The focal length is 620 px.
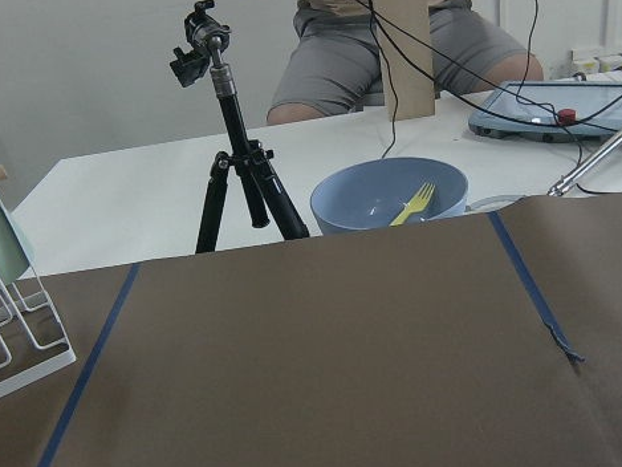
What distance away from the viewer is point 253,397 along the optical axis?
0.485 meters

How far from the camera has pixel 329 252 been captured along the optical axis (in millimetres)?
649

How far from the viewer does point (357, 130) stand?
121.0 cm

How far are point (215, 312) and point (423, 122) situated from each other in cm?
73.1

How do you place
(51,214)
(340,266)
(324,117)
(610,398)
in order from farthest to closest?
(324,117) → (51,214) → (340,266) → (610,398)

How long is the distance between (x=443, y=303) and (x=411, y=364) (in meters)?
0.082

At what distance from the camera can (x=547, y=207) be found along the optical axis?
0.647 m

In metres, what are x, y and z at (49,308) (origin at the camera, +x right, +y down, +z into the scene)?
(-0.270, 0.078, 0.643)

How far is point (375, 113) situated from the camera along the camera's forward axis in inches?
50.10

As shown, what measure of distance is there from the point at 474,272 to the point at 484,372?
133mm

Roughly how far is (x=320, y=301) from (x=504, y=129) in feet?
2.037

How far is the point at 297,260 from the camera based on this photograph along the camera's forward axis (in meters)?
0.645

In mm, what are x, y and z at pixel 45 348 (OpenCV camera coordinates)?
(-247, 107, 578)

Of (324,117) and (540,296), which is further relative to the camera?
(324,117)

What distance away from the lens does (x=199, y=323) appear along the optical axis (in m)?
0.581

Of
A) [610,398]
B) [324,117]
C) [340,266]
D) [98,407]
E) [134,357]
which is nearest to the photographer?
[610,398]

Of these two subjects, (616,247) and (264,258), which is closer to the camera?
(616,247)

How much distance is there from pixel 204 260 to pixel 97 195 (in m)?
0.559

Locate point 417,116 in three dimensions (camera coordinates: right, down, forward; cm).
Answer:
(20.9, -23.1, 121.4)

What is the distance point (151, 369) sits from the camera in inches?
21.09

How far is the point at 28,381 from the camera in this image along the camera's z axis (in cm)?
54.7

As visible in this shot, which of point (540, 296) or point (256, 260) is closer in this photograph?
point (540, 296)

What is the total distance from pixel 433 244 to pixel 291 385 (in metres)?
0.226
